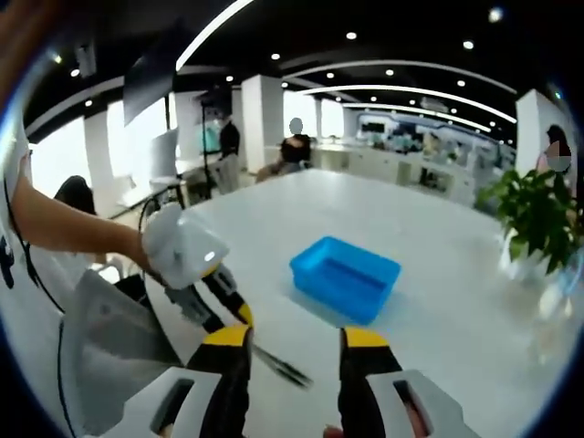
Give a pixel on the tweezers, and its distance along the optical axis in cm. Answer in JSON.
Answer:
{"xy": [278, 365], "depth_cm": 21.5}

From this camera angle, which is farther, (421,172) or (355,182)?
(421,172)

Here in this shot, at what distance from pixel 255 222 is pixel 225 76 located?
406.8 centimetres

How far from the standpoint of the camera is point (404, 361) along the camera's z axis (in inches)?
7.72

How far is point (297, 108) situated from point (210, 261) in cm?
547.9

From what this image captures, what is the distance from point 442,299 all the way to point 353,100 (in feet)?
20.022

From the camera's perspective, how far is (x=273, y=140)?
369.8 cm

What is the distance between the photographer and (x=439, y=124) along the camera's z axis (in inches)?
134.39

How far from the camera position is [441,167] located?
192.4cm

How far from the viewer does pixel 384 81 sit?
3.003m

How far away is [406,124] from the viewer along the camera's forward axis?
12.374ft

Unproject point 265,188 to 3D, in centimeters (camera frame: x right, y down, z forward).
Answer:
(-14.1, -21.3, 90.1)

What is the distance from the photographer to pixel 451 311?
251 millimetres

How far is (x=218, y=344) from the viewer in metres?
0.078

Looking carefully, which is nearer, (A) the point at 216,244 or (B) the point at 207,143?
(A) the point at 216,244

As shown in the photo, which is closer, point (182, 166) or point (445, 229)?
point (445, 229)

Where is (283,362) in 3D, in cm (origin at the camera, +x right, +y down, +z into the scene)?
(-1.5, 17.5, 21.9)

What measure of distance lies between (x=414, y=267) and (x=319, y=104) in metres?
5.800
